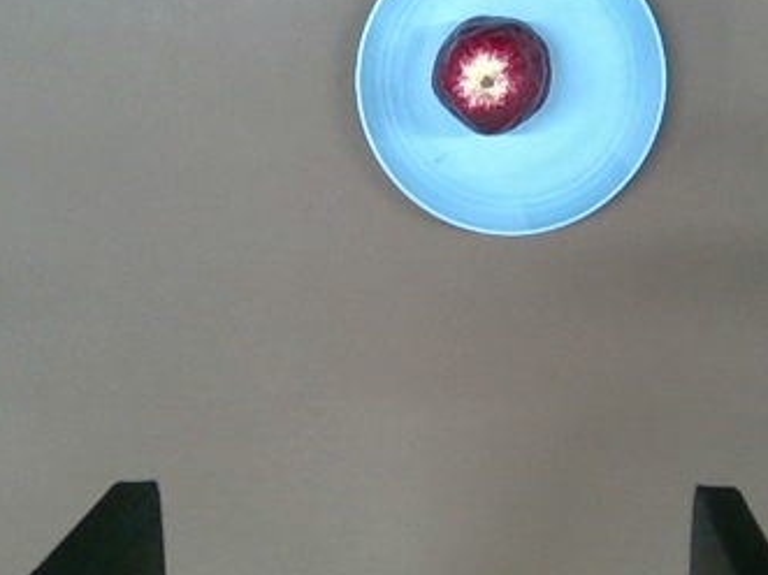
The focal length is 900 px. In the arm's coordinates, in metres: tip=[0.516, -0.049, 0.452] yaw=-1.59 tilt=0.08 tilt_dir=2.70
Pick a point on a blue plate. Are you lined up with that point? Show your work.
Blue plate: at (539, 177)
Going straight down, the gripper lands at: (490, 183)
Gap right in the picture: about 0.032 m
Gap up in the picture: about 0.005 m
Picture right, in the arm's axes = (cos(yaw), sin(yaw)) = (cos(-1.59), sin(-1.59)) = (-0.019, -1.000)
Picture up, in the arm's axes = (-sin(yaw), cos(yaw)) = (1.000, -0.019)
Move = gap right * picture right + gap up * picture up = 0.032 * (-0.019, -1.000) + 0.005 * (1.000, -0.019) = (0.004, -0.032) m
New position = tip + move = (0.516, -0.049) + (0.004, -0.032) = (0.520, -0.081) m
Distance to move = sqrt(0.004^2 + (-0.032)^2) = 0.032 m
Lined up (within 0.02 m)? 0.032 >= 0.02, so no
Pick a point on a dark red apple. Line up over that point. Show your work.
Dark red apple: at (493, 56)
Going straight down, the gripper lands at: (490, 183)
Gap right in the picture: about 0.004 m
Gap up in the picture: about 0.085 m
Picture right, in the arm's axes = (cos(yaw), sin(yaw)) = (cos(-1.59), sin(-1.59)) = (-0.019, -1.000)
Picture up, in the arm's axes = (-sin(yaw), cos(yaw)) = (1.000, -0.019)
Move = gap right * picture right + gap up * picture up = 0.004 * (-0.019, -1.000) + 0.085 * (1.000, -0.019) = (0.085, -0.006) m
New position = tip + move = (0.516, -0.049) + (0.085, -0.006) = (0.601, -0.055) m
Distance to move = sqrt(0.085^2 + (-0.006)^2) = 0.085 m
Lined up to begin with (within 0.02 m)? 0.085 >= 0.02, so no
